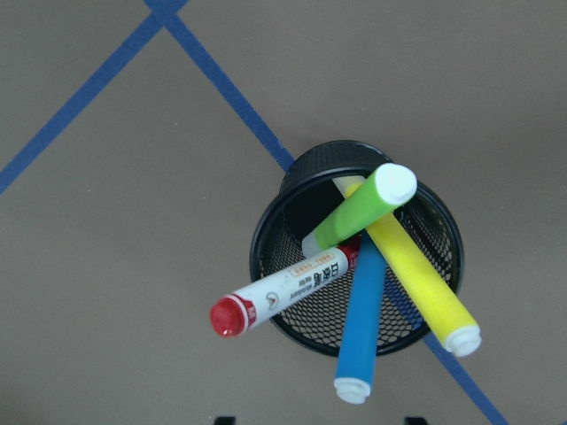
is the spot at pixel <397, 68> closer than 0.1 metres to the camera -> no
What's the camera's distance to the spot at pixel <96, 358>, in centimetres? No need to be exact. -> 32 centimetres
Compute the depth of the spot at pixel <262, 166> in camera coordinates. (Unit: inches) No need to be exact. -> 10 inches
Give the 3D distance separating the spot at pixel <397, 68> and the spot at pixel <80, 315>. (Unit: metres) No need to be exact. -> 0.28 metres
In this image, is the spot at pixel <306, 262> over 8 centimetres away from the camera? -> yes
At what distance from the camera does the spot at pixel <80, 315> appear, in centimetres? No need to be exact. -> 31 centimetres
